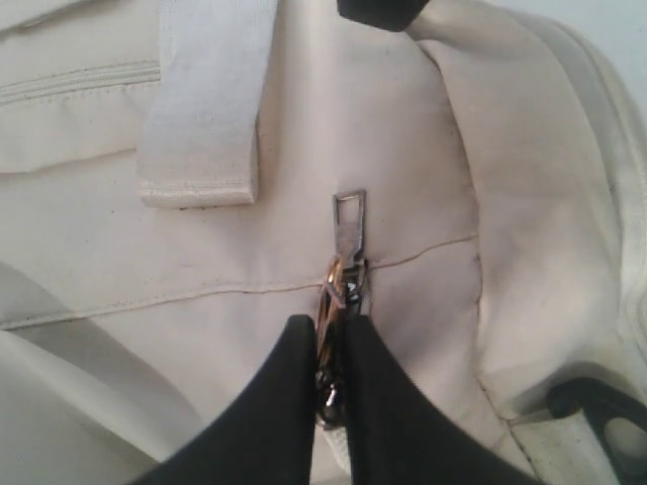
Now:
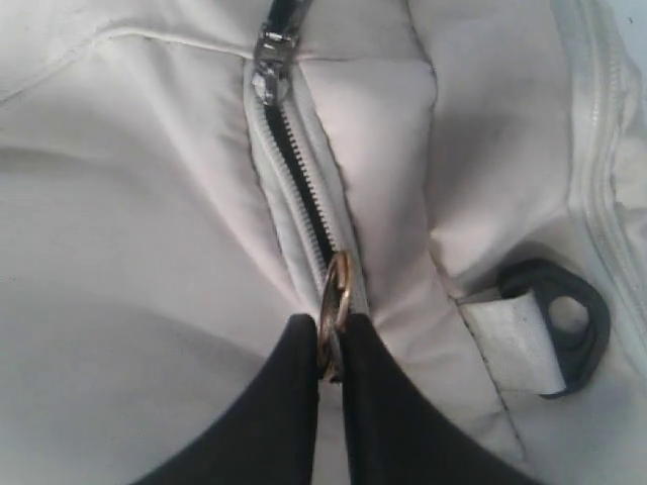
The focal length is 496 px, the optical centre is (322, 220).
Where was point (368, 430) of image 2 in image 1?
on the gripper
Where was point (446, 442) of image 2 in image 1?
on the gripper
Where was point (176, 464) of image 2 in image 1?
on the gripper
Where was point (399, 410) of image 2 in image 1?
on the gripper
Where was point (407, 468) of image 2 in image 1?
on the gripper
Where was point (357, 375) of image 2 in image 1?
on the gripper
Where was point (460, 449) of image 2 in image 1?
on the gripper
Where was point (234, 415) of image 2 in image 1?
on the gripper
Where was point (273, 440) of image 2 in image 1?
on the gripper
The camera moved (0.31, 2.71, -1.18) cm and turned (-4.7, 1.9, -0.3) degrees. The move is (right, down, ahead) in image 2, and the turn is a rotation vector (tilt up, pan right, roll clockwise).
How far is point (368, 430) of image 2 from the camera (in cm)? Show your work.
Match in image 1: it moves with the camera, so can't triangulate
Depth ~ 7.2 cm
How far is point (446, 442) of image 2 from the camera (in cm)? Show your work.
Match in image 1: it moves with the camera, so can't triangulate
Depth ~ 6.9 cm
